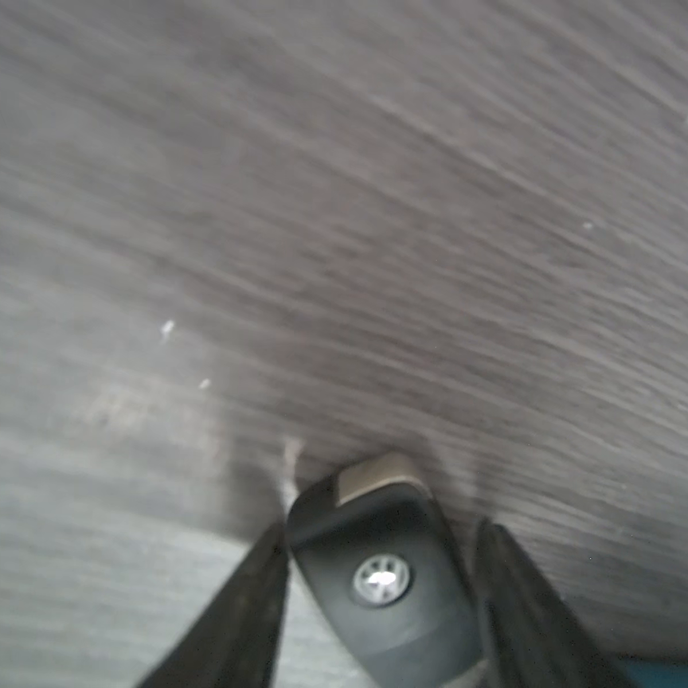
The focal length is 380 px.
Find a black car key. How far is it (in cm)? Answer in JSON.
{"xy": [369, 536], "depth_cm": 7.9}
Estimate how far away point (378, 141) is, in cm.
6.9
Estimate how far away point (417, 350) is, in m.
0.08
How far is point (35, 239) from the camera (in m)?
0.07
